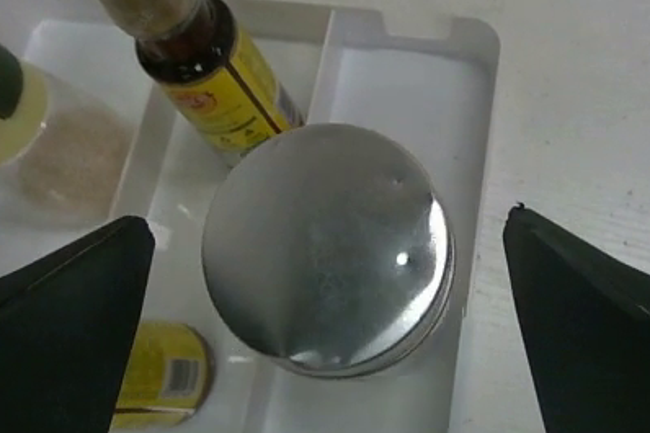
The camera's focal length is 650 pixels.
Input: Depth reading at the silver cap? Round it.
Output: 14 cm
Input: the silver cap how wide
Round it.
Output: 6 cm
